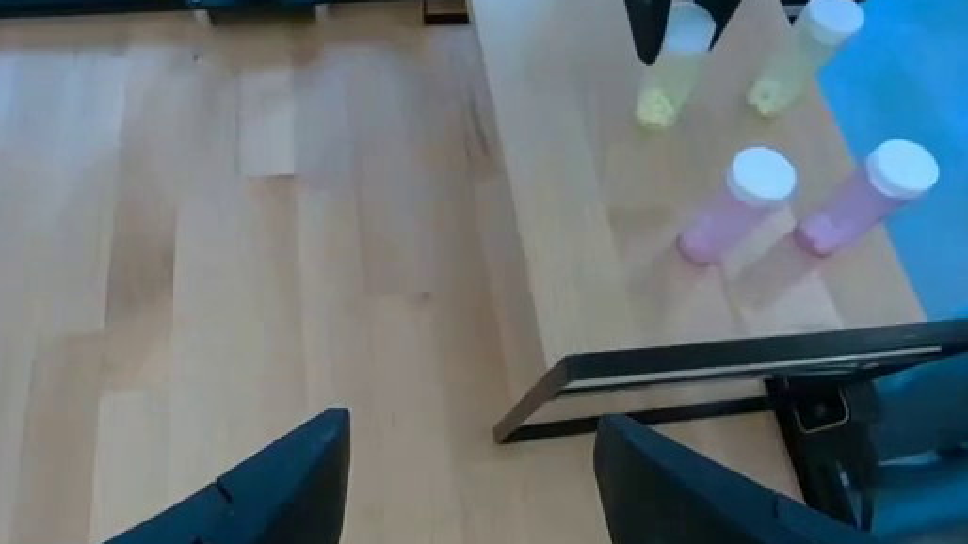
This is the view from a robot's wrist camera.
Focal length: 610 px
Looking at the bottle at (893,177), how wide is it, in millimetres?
23 millimetres

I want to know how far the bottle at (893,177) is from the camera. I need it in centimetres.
25.9 centimetres

